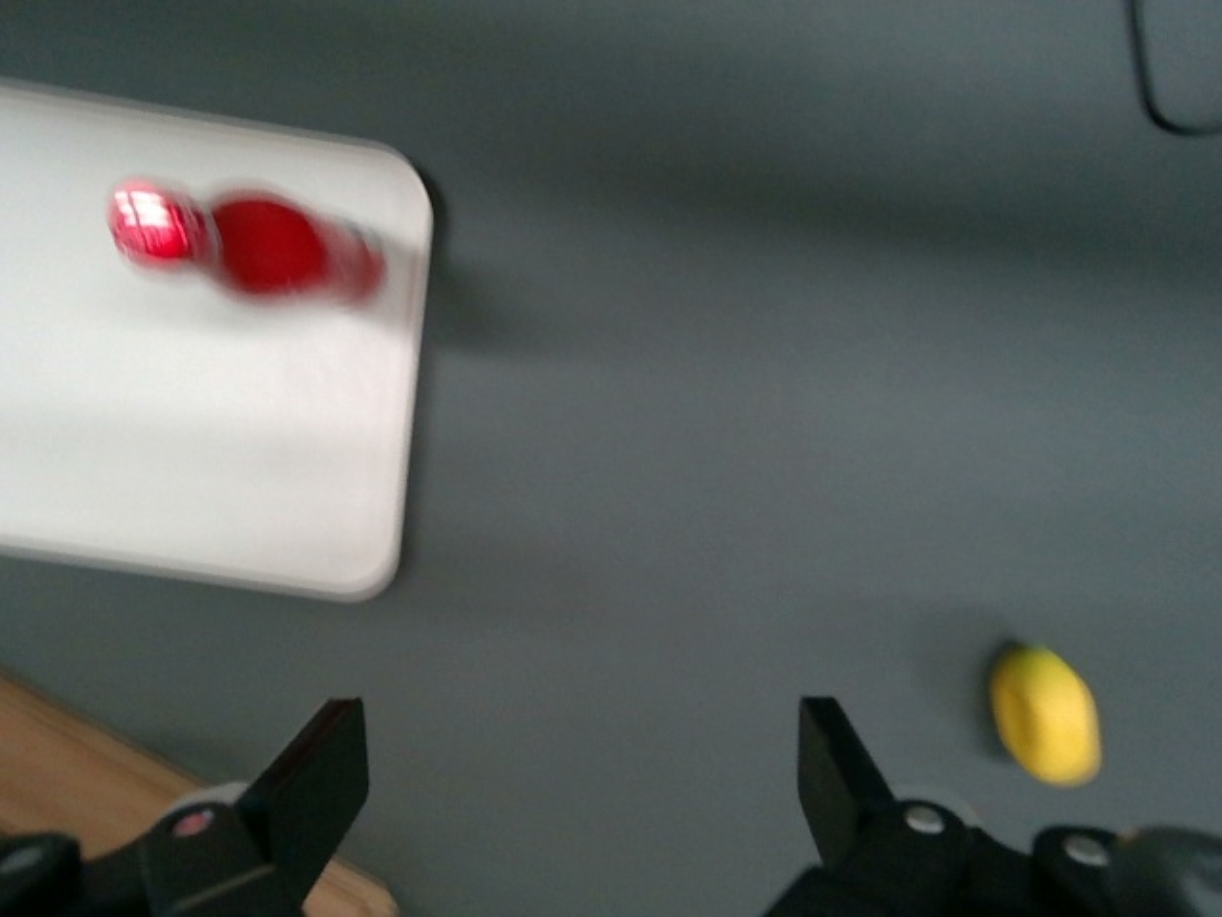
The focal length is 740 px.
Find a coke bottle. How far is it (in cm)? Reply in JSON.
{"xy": [251, 241], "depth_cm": 29.3}
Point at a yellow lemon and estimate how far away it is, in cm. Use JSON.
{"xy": [1043, 715], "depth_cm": 44.2}
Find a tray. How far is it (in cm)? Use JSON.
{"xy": [210, 459], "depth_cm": 44.7}
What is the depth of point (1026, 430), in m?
0.456
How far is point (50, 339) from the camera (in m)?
0.433
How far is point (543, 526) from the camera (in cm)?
46.0
